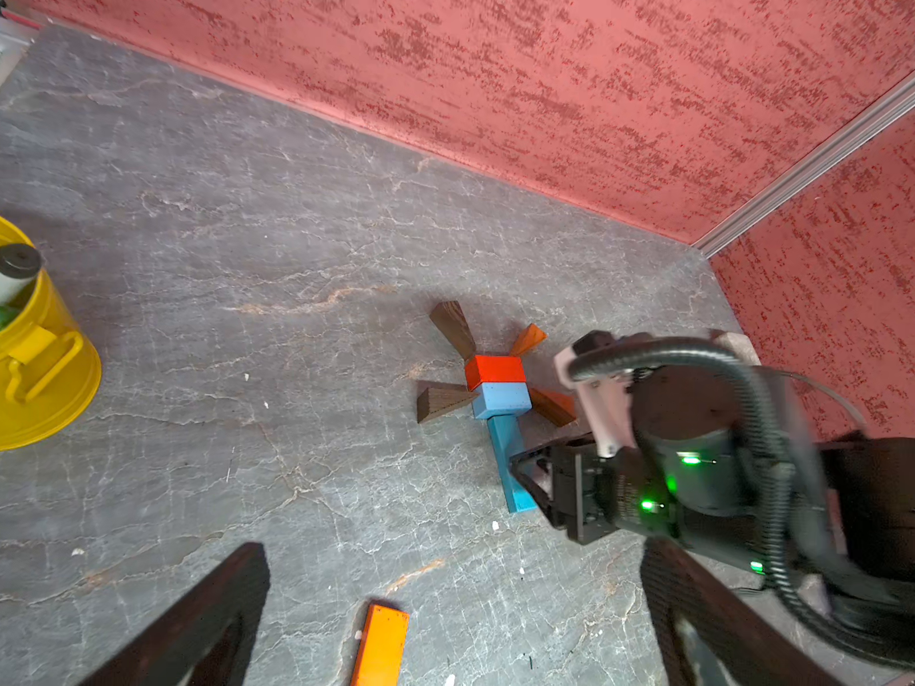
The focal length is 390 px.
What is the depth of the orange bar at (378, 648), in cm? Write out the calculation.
Physical size ≈ 3.1 cm
Opposite edges: (360, 644), (402, 654)
Size in pixels = √((402 − 360)² + (654 − 644)²) = 43 px
Depth = focal length × physical size ÷ size in pixels = 390 × 3.1 ÷ 43 = 28.1 cm
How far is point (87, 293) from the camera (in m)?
0.308
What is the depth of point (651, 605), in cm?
9.2
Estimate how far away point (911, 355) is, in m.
0.600
